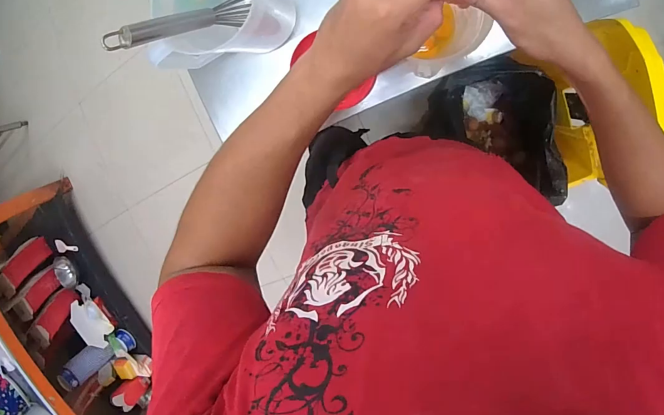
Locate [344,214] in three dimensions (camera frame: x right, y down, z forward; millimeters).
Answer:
(12, 7, 377)

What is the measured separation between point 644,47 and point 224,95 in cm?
72.3

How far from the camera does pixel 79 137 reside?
1.614 m

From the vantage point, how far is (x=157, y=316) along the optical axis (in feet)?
1.024

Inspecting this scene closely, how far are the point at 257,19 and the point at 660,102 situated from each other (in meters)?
0.641

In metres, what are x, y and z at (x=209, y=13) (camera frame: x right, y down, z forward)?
(-0.152, -0.232, 0.410)

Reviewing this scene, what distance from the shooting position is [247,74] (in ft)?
1.948

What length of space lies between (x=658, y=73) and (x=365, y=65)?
1.815 ft

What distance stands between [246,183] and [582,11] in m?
0.622

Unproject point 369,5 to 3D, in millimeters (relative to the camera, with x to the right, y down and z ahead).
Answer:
(25, -146, 253)

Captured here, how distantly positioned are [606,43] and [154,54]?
2.956 ft

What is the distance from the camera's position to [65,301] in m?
1.579

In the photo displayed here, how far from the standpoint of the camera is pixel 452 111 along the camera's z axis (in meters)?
0.885

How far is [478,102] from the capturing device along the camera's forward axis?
1.108 m

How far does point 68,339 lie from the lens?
1.578 metres

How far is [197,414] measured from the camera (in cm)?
21.2

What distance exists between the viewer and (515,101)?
1007mm
